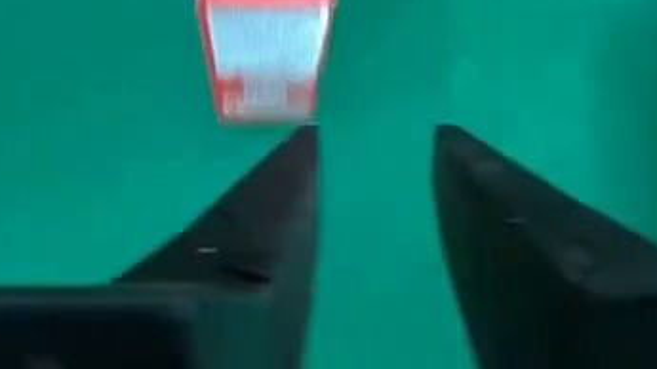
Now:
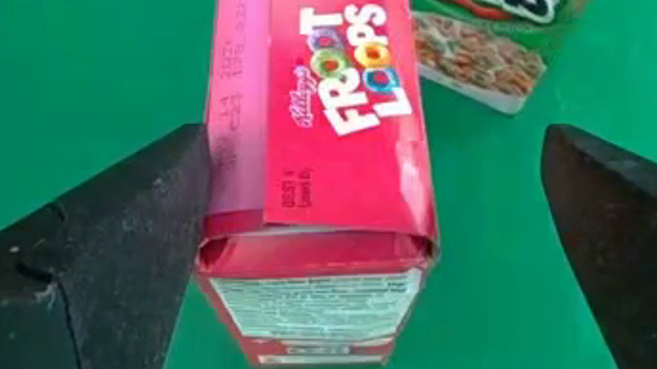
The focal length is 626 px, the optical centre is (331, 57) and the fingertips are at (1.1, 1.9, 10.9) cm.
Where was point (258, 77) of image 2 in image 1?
out of view
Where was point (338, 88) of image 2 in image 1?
out of view
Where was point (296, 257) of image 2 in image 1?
out of view
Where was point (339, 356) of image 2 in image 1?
[279, 109]
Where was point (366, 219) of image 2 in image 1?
out of view
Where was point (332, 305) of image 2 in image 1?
[276, 31]
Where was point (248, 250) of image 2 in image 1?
out of view
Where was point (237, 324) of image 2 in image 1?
[212, 51]
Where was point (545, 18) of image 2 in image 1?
out of view
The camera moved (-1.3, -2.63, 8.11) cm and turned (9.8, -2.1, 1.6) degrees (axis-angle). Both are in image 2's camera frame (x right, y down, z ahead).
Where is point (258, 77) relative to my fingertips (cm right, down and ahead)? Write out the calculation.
Match in image 1: out of view, so can't triangulate
Estimated depth ≈ 11.4 cm
Right of the camera = (x − centre x) × depth / focal length = (258 − 331) × 11.4 / 626 = -1.3 cm
Down from the camera = (y − centre y) × depth / focal length = (77 − 57) × 11.4 / 626 = 0.4 cm
From the fingertips = (right, down, depth) − fingertips = (-1.3, 0.4, 11.4) − (1.1, 1.9, 10.9) = (-2.4, -1.5, 0.5) cm
Between the fingers? maybe
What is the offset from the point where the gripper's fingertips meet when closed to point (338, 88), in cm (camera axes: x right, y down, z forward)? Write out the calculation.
Match in image 1: out of view, so can't triangulate
Estimated depth ≈ 11.2 cm
Right of the camera = (x − centre x) × depth / focal length = (338 − 331) × 11.2 / 626 = 0.1 cm
Down from the camera = (y − centre y) × depth / focal length = (88 − 57) × 11.2 / 626 = 0.6 cm
From the fingertips = (right, down, depth) − fingertips = (0.1, 0.6, 11.2) − (1.1, 1.9, 10.9) = (-1.0, -1.3, 0.3) cm
Between the fingers? maybe
